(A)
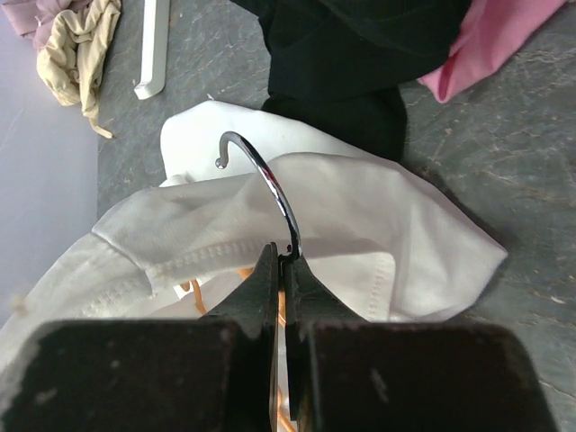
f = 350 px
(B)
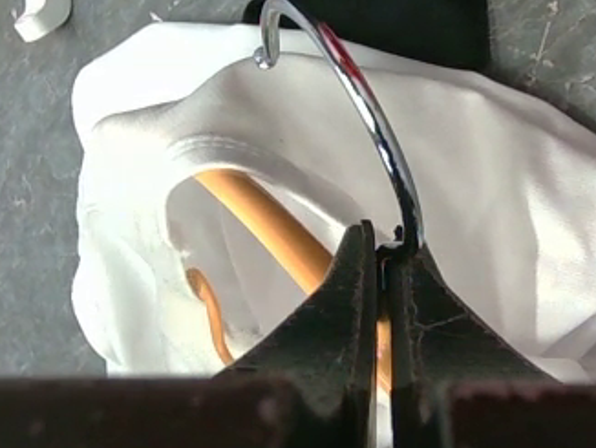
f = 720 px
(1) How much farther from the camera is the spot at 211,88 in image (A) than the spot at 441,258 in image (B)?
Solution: 152 millimeters.
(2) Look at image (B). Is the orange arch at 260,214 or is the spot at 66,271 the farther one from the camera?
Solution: The spot at 66,271.
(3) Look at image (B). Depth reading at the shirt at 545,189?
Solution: 229 millimeters.
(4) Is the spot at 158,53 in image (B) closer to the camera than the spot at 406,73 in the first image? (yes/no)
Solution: No.
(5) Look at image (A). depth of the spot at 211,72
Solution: 387 millimeters.
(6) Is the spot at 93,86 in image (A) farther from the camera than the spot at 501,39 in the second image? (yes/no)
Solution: Yes.
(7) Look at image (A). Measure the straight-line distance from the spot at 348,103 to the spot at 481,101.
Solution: 82 millimeters.
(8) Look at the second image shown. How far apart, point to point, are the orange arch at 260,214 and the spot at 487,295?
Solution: 98 millimeters.
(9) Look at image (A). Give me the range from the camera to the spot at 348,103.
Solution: 245 millimeters.
